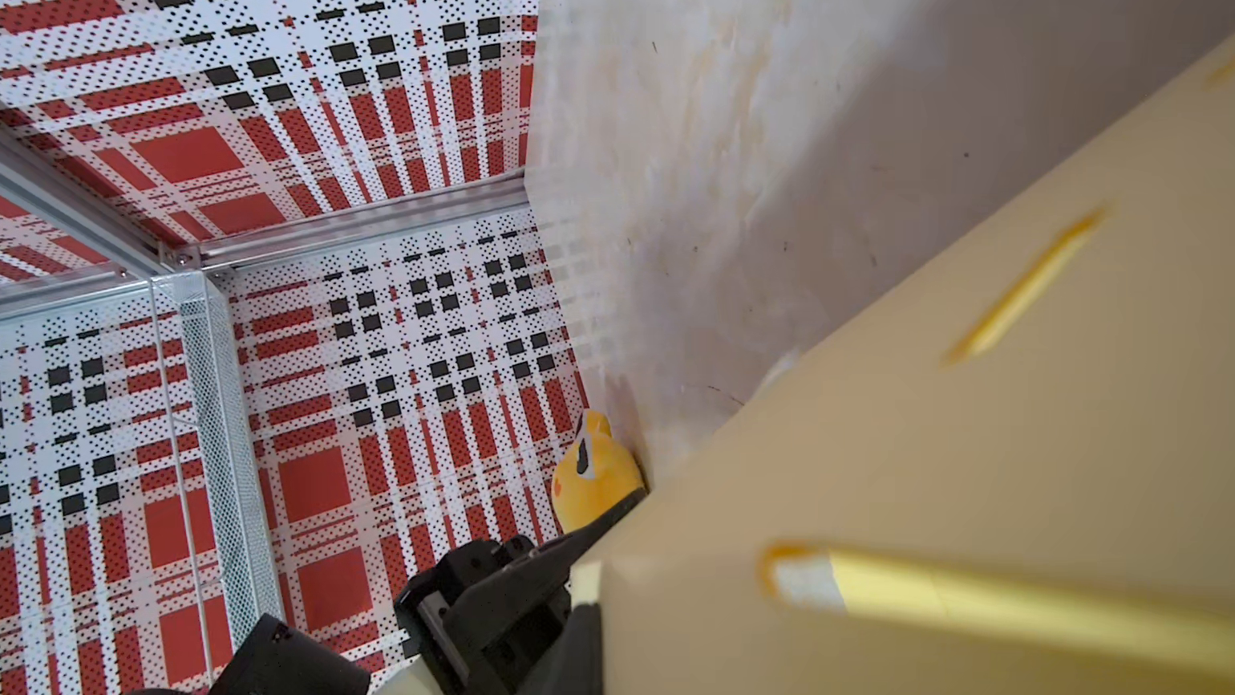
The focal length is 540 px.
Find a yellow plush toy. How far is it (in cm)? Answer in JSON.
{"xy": [595, 473], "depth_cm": 44.5}
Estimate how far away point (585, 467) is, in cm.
44.9
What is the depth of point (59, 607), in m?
0.577
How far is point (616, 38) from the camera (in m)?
0.309
